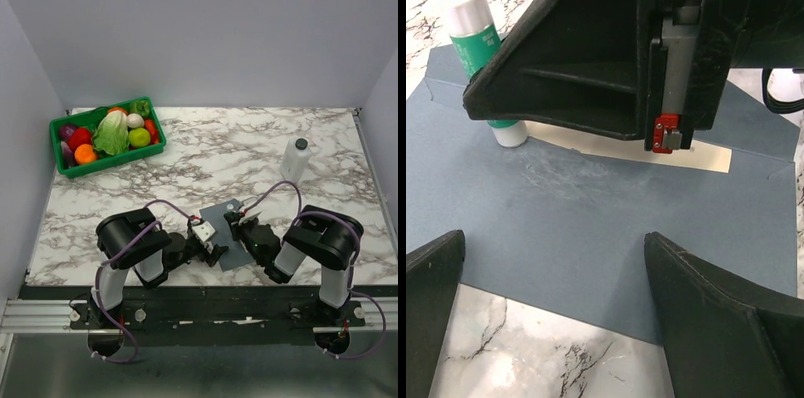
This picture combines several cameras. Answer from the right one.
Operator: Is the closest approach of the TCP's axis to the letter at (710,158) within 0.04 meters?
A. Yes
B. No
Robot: B.
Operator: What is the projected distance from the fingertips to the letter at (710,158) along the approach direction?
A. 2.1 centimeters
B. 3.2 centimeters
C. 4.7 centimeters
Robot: C.
